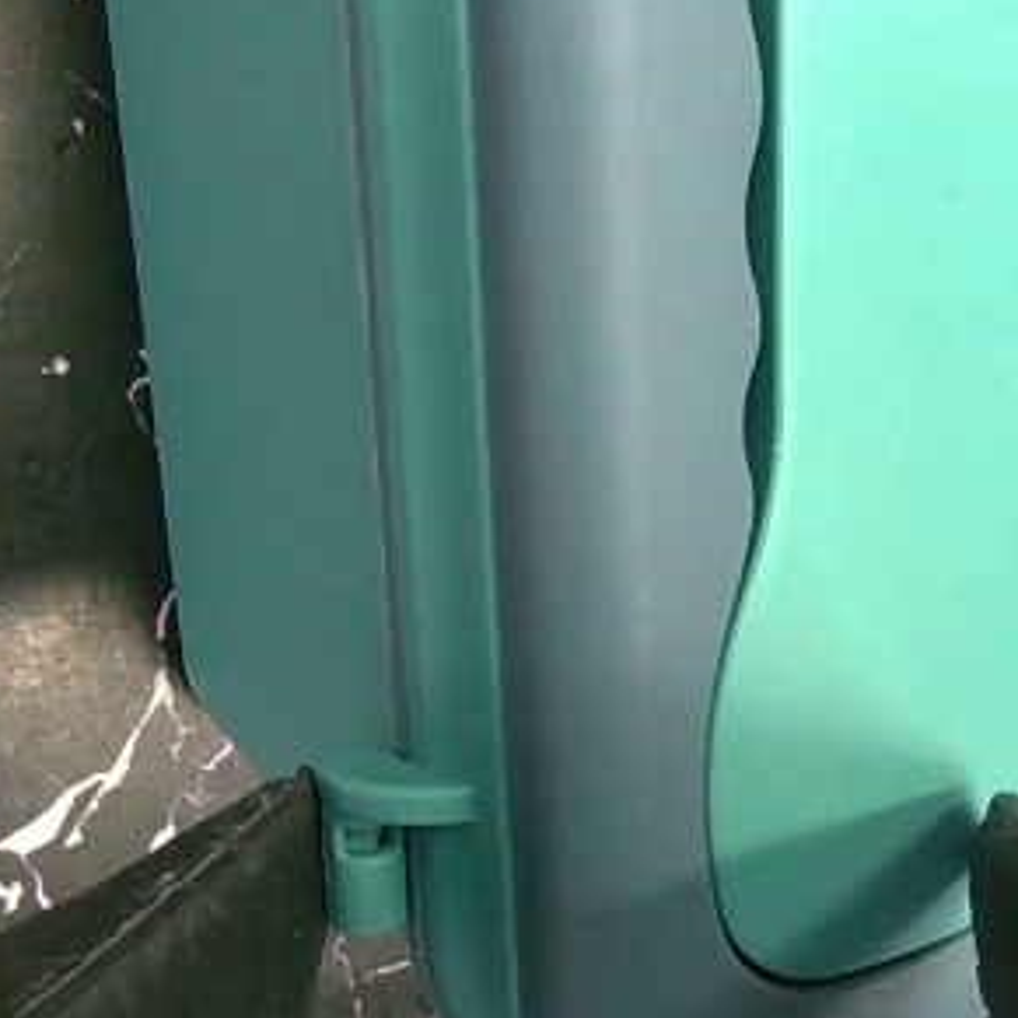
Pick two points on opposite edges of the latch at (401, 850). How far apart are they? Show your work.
Real size ~ 1.6 cm
Endpoints: (389, 752), (408, 905)
Size in pixels = sqrt((408 - 389)**2 + (905 - 752)**2) = 154 px
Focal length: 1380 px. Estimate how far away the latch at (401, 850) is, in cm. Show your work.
Depth = focal length * real size / size in pixels = 1380 * 1.6 / 154 = 14.3 cm
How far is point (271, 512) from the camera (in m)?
0.17
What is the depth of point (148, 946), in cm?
9.7
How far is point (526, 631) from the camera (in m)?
0.12
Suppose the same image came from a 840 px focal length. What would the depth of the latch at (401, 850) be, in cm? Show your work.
Depth = focal length * real size / size in pixels = 840 * 1.6 / 154 = 8.7 cm
